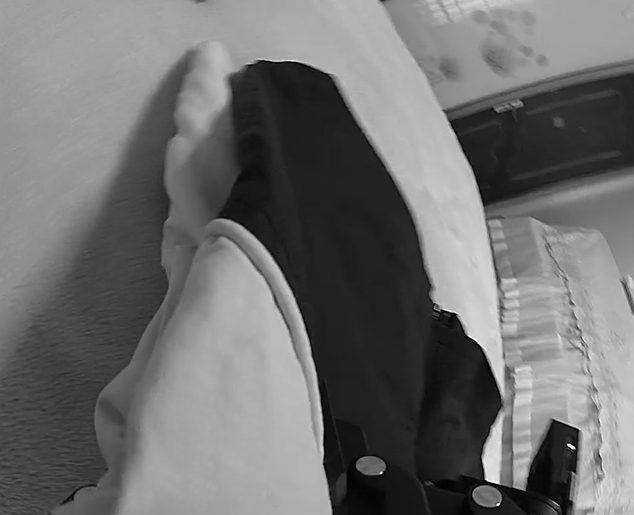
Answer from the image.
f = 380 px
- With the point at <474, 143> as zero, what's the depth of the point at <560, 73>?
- About -111cm.
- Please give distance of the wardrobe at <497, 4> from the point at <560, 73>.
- About 53cm.
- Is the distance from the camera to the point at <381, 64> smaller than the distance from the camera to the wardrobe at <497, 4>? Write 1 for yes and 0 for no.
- 1
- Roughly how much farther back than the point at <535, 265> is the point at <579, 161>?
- About 88cm.
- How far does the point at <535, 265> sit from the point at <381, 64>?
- About 145cm.
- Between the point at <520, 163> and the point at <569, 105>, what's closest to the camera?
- The point at <569, 105>.
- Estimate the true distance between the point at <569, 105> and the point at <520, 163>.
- About 69cm.
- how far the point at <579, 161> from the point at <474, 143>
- About 97cm.
